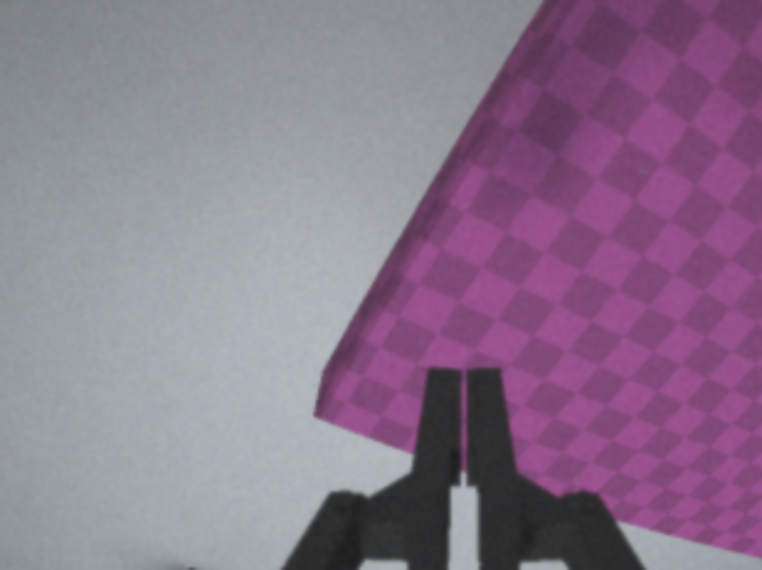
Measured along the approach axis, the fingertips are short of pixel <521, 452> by 4.3 cm.
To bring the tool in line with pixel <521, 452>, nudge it right.
